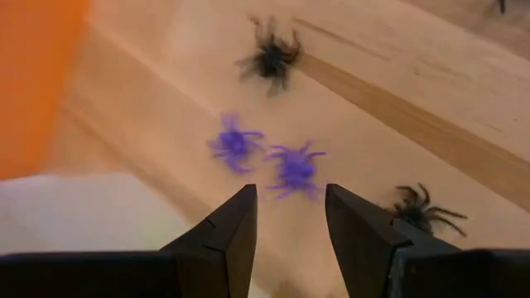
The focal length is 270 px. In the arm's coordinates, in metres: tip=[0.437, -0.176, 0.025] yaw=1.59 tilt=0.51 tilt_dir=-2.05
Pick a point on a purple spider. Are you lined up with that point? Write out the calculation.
Purple spider: pixel (296, 169)
Spot straight below the gripper: (313, 181)
Offset right in the image ≈ -0.009 m
Offset up in the image ≈ 0.005 m
Image right, in the arm's axes = (cos(yaw), sin(yaw)) = (cos(1.59), sin(1.59)) = (-0.019, 1.000)
Image up, in the arm's axes = (-sin(yaw), cos(yaw)) = (-1.000, -0.019)
Move = offset right × image right + offset up × image up = -0.009 × (-0.019, 1.000) + 0.005 × (-1.000, -0.019) = (-0.005, -0.009) m
Goal = tip + move = (0.437, -0.176) + (-0.005, -0.009) = (0.432, -0.185) m
Length of the move = √((-0.005)² + (-0.009)²) = 0.010 m
Lined up (within 0.02 m)? 0.010 < 0.02, so yes
